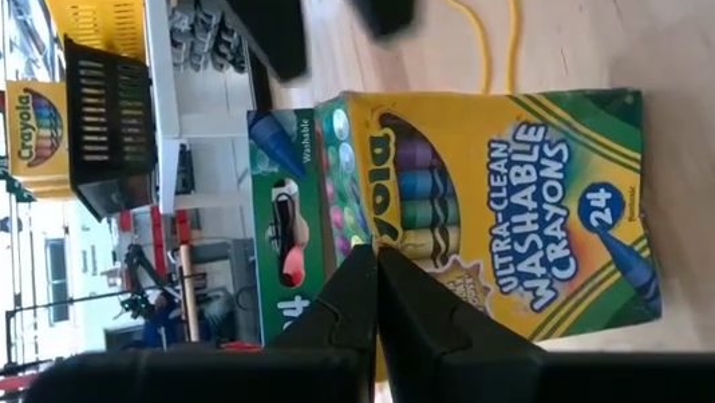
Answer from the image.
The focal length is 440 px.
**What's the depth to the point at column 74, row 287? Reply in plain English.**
It's 3072 mm away.

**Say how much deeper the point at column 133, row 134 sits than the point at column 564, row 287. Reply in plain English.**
Approximately 175 mm.

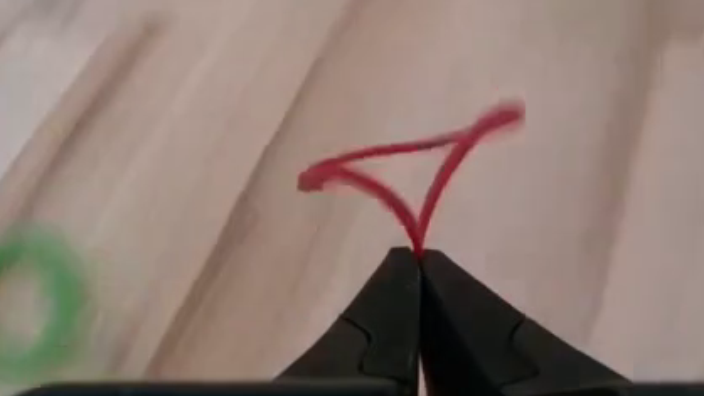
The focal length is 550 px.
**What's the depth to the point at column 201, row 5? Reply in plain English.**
It's 249 mm away.

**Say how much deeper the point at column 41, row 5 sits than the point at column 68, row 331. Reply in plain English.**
Approximately 57 mm.

